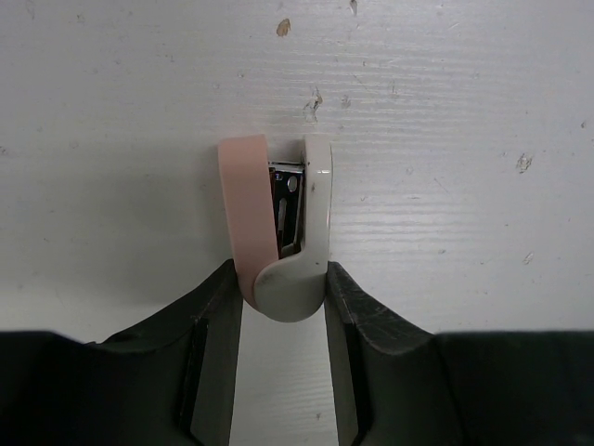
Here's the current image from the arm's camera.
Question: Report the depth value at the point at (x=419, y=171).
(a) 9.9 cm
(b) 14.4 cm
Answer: b

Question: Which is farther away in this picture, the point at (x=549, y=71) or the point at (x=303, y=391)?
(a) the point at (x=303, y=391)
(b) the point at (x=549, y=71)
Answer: a

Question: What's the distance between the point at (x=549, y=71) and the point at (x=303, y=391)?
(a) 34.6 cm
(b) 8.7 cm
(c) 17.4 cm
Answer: c

